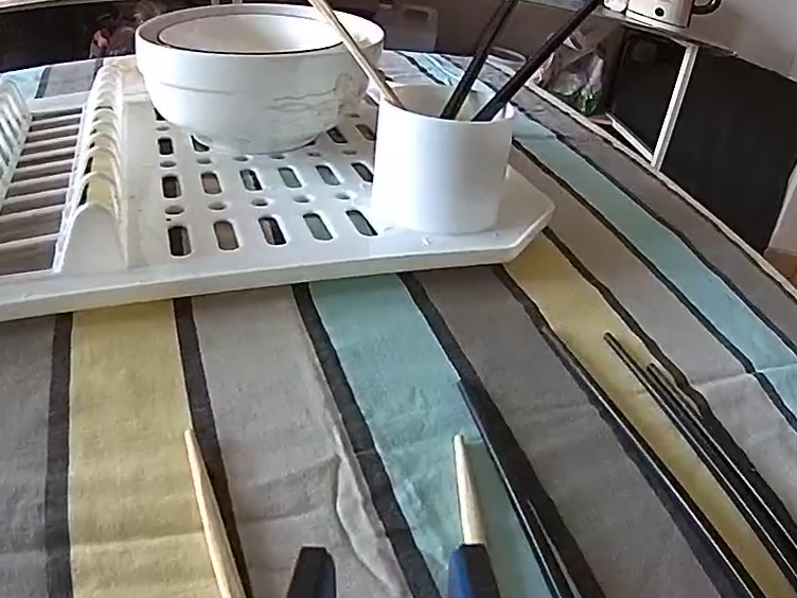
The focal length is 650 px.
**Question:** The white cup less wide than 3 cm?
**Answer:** no

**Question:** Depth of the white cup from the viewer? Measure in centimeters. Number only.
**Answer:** 29.2

